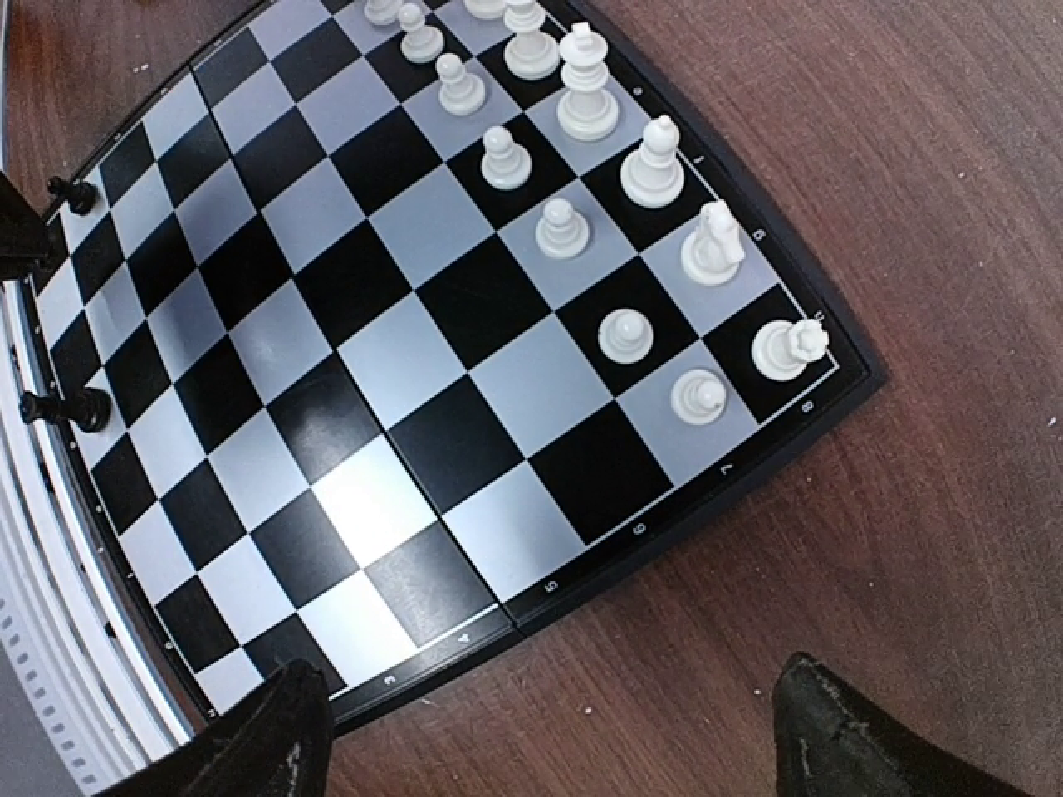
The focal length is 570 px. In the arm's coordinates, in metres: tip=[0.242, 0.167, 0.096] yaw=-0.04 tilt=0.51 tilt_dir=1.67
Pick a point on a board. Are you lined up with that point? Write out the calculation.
Board: at (374, 457)
Where the gripper would land: (567, 597)
Gap right in the image ≈ -0.059 m
Gap up in the image ≈ 0.044 m
Image right, in the arm's axes = (cos(yaw), sin(yaw)) = (cos(-0.04), sin(-0.04)) = (0.999, -0.040)
Image up, in the arm's axes = (-sin(yaw), cos(yaw)) = (0.040, 0.999)
Move = gap right × image right + gap up × image up = -0.059 × (0.999, -0.040) + 0.044 × (0.040, 0.999) = (-0.057, 0.046) m
New position = tip + move = (0.242, 0.167) + (-0.057, 0.046) = (0.185, 0.213) m
Length of the move = √((-0.057)² + 0.046²) = 0.073 m
Lined up (within 0.02 m)? 0.073 ≥ 0.02, so no
